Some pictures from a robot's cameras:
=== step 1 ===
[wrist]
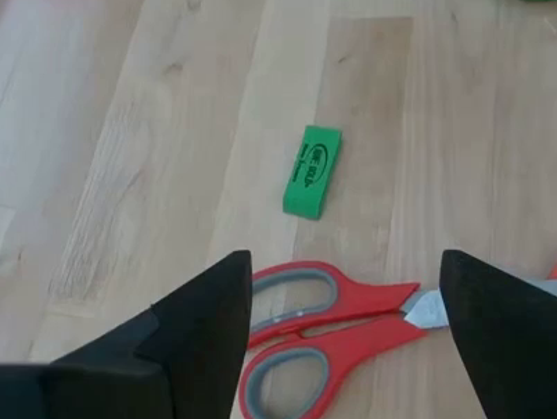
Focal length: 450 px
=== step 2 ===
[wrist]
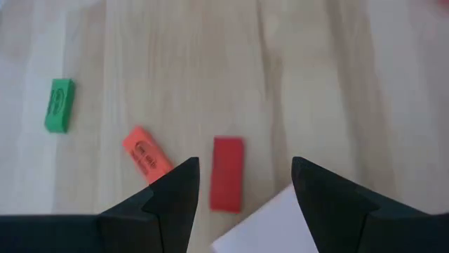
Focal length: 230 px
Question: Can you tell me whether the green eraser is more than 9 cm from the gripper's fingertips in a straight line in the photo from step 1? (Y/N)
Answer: Y

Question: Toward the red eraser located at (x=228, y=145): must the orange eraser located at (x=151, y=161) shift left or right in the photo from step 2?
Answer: right

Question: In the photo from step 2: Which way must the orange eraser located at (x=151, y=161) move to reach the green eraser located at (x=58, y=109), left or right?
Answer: left

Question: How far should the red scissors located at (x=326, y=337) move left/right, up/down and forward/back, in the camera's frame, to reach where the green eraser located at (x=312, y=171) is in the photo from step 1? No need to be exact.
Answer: 1 cm left; 8 cm up; 3 cm forward

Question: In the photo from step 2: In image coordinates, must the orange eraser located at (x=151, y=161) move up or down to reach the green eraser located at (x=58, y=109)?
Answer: up

